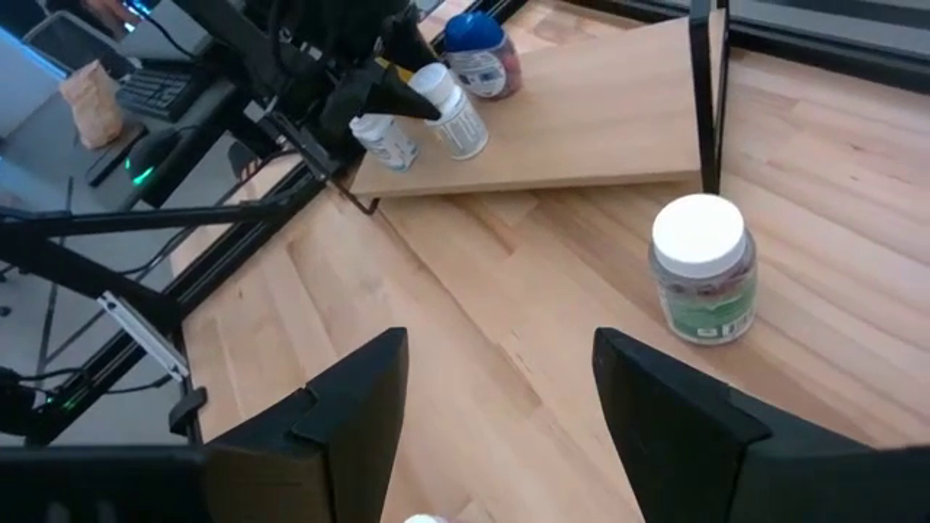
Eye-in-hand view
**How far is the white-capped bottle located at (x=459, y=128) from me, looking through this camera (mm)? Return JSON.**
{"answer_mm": 478}

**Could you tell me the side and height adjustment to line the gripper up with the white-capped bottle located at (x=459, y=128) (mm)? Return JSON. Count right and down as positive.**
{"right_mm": -13, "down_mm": -16}

